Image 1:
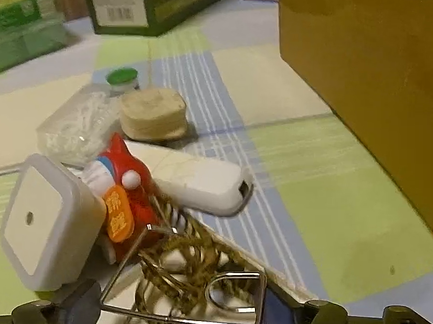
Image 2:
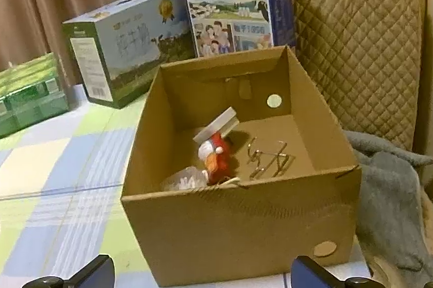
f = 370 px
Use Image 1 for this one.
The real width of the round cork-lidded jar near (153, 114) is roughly 5.1 centimeters.
